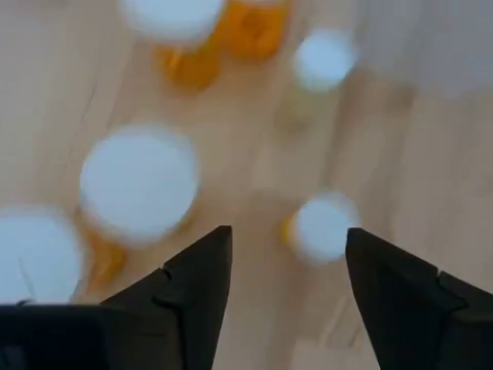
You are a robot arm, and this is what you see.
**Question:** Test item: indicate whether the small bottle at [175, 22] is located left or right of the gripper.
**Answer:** Left for the small bottle at [175, 22].

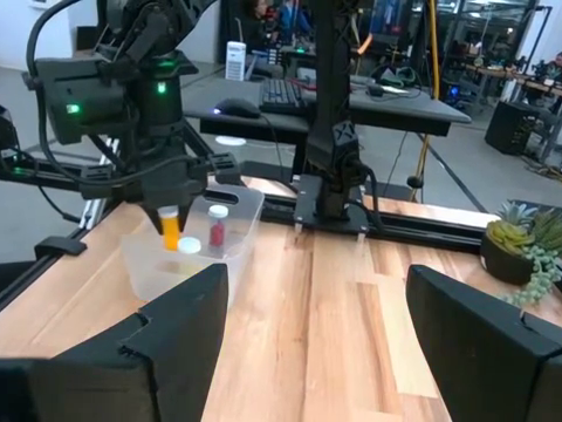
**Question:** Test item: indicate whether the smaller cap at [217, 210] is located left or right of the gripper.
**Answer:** Left for the smaller cap at [217, 210].

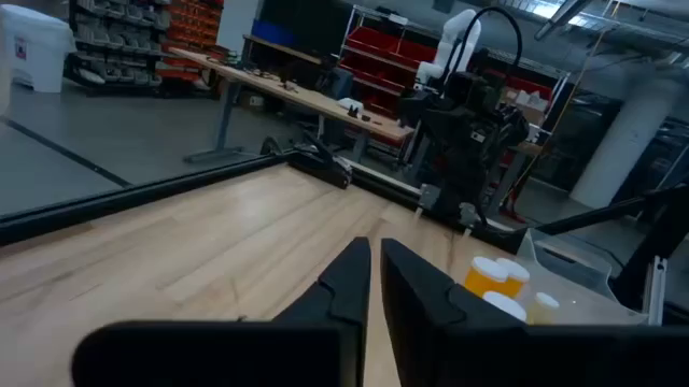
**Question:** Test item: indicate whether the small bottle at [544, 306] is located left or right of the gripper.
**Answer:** Right for the small bottle at [544, 306].

